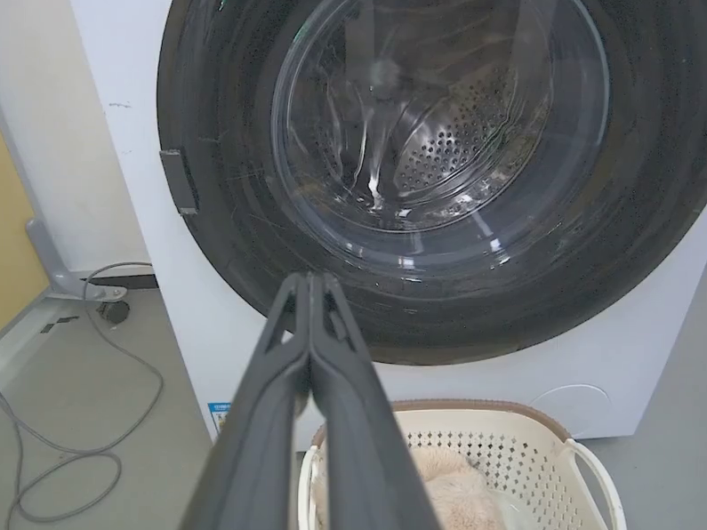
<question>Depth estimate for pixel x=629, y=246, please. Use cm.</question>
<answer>43.1 cm.</answer>
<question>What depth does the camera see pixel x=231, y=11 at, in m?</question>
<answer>Depth: 0.329 m.</answer>
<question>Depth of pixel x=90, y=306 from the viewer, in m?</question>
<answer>Close to 1.060 m.</answer>
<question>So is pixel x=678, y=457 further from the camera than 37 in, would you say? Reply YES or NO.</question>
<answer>NO.</answer>
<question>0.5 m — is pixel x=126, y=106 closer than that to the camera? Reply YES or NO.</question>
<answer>YES.</answer>
